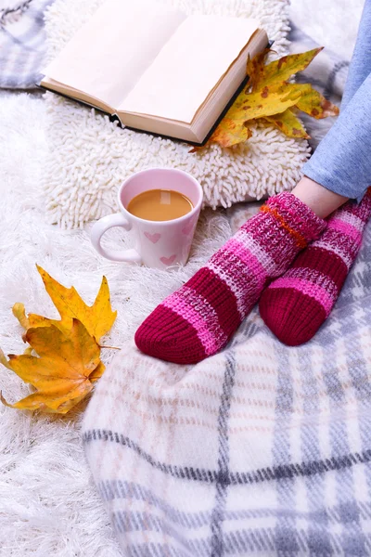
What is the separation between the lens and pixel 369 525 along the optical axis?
0.44m

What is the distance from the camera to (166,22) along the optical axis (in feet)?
2.64

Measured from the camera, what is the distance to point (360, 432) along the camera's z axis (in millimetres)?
492

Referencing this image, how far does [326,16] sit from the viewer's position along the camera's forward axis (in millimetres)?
898

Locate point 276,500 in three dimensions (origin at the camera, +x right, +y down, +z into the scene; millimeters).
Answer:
(86, 208, 466)

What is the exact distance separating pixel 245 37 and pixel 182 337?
0.49 metres

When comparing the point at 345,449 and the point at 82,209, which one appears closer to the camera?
the point at 345,449

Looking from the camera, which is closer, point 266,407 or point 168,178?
point 266,407

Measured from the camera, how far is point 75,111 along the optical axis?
0.78 m

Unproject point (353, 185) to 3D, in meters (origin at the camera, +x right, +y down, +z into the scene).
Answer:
(0.22, -0.12, 0.64)

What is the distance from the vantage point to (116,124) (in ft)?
2.49

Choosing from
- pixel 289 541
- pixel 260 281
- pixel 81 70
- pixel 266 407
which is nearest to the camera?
pixel 289 541

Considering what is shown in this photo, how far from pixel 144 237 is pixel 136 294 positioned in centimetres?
8

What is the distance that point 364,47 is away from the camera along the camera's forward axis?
2.27 ft

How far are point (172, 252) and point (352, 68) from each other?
14.6 inches

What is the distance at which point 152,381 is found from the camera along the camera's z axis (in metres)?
0.53

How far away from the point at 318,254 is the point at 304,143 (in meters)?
0.21

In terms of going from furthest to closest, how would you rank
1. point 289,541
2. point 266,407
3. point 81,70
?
point 81,70, point 266,407, point 289,541

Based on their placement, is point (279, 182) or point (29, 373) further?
point (279, 182)

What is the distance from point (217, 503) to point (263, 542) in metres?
0.05

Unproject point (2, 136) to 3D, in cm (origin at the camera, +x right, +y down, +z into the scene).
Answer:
(-31, -24, 84)

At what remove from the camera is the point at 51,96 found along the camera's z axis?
809mm

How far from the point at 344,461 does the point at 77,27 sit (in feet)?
2.61
